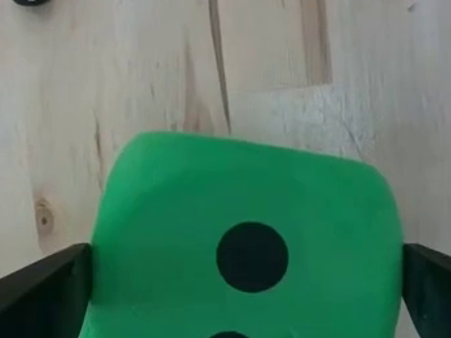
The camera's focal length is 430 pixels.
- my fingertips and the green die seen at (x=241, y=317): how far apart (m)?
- About 0.015 m from the green die seen at (x=241, y=317).
